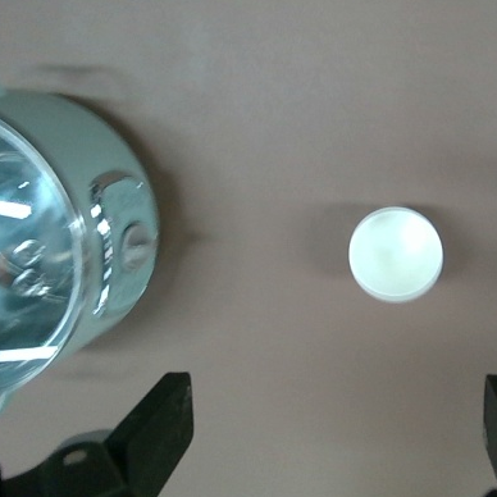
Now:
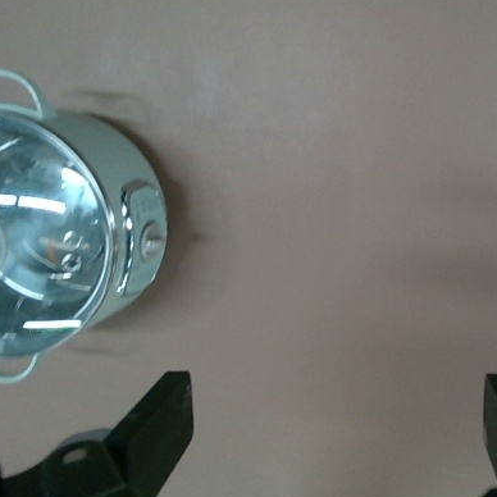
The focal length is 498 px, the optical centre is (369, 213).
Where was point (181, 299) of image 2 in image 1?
[182, 311]
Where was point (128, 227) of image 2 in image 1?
[102, 230]
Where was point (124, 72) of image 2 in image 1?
[95, 39]
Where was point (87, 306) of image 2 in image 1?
[60, 332]
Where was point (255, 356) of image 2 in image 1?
[274, 375]
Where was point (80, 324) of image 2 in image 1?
[53, 353]
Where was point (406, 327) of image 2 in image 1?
[454, 333]
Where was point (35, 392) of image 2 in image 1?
[23, 424]
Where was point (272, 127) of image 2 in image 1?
[278, 97]
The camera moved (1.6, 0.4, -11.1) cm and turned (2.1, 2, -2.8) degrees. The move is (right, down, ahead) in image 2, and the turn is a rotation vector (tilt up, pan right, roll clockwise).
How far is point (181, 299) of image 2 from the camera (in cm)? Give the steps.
Match in image 1: (182, 311)
Lens distortion: small
Corrected for the turn = (182, 311) rotated by (-2.1, -2, 2.8) degrees = (155, 322)
Parallax in x = 155 − 181 = -26 px
Pixels from centre = 155 − 369 = -214 px
Depth = (focal length × move right − pixels from centre × move ahead) / parallax = (498 × 1.6 − (-214) × (-11.1)) / (-26) = (796.8 − 2375.4) / (-26) = -1578.6 / (-26) = 60.7 cm
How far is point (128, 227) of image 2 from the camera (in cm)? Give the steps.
Match in image 1: (102, 230)
Lens distortion: small
Corrected for the turn = (102, 230) rotated by (-2.1, -2, 2.8) degrees = (78, 235)
Parallax in x = 78 − 128 = -50 px
Pixels from centre = 78 − 369 = -291 px
Depth = (focal length × move right − pixels from centre × move ahead) / parallax = (498 × 1.6 − (-291) × (-11.1)) / (-50) = (796.8 − 3230.1) / (-50) = -2433.3 / (-50) = 48.7 cm
